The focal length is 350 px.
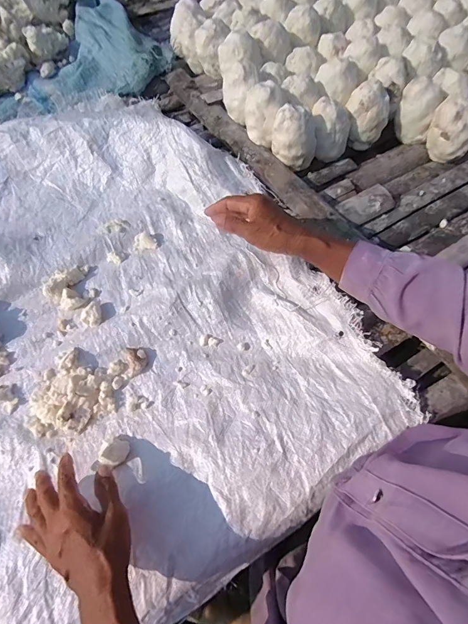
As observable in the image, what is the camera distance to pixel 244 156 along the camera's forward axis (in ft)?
2.188

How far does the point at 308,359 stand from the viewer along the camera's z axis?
1.706ft

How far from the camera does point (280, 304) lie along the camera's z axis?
552 mm

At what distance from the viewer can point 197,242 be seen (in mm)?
632

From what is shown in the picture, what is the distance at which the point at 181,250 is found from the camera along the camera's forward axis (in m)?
0.628

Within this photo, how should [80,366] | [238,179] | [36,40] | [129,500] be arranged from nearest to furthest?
1. [129,500]
2. [80,366]
3. [238,179]
4. [36,40]

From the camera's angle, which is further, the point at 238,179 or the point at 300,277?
the point at 238,179

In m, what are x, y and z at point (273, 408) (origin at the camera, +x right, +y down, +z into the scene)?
(0.053, 0.130, 0.476)

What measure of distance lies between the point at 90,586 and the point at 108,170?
0.654 meters

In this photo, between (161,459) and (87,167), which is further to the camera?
(87,167)

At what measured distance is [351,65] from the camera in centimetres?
67.1

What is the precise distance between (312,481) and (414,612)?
261 mm

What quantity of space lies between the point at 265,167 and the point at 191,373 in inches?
15.62

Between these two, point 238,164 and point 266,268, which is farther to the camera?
point 238,164

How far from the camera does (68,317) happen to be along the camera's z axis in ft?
1.942

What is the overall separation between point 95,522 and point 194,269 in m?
0.390

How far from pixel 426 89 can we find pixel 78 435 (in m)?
0.816

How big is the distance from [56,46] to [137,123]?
397mm

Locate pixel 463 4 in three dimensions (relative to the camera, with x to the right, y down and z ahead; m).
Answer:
(0.454, -0.609, 0.713)

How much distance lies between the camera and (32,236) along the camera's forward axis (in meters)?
0.633

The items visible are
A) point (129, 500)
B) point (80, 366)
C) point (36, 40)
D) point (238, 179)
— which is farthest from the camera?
point (36, 40)

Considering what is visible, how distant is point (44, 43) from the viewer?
807mm

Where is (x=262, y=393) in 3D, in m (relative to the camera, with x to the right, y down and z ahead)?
(0.039, 0.113, 0.493)
